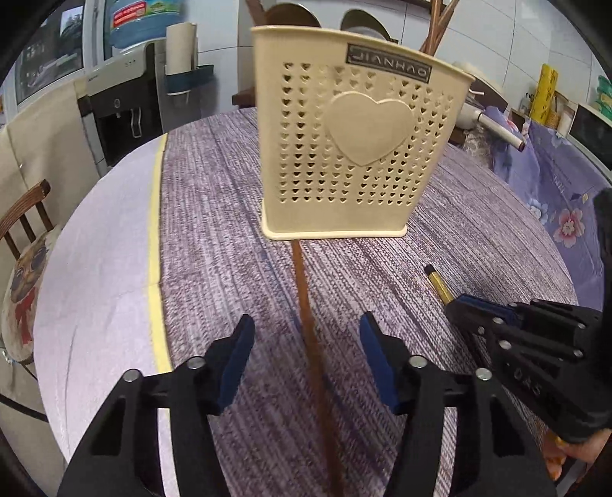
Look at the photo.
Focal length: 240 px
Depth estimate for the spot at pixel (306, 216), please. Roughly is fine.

18 centimeters

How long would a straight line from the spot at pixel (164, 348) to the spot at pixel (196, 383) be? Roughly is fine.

8 centimeters

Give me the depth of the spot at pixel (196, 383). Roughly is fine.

6 centimeters

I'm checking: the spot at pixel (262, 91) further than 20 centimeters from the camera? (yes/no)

no

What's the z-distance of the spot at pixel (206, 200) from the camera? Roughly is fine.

21 centimeters

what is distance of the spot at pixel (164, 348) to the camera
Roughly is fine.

12 centimeters

